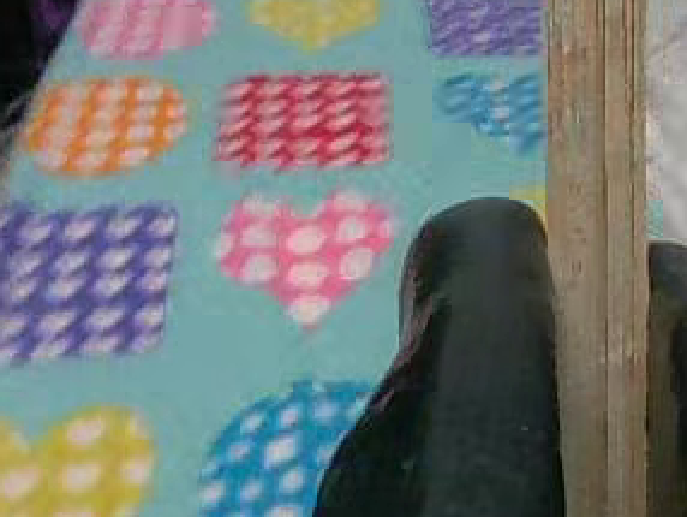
[INFO] distance from camera to the point at (589,311): 3.1 inches
[INFO] the point at (445,90) depth from viewpoint: 32.8 inches
[INFO] camera-to-point at (539,450) distance: 2.5 inches
[INFO] the point at (630,381) depth estimate: 3.1 inches
[INFO] lens-to-point at (265,330) distance: 24.6 inches
[INFO] nearest to cam (the point at (150,272)|the point at (464,54)): the point at (150,272)
[INFO] the point at (539,450) distance from the point at (150,272): 24.4 inches
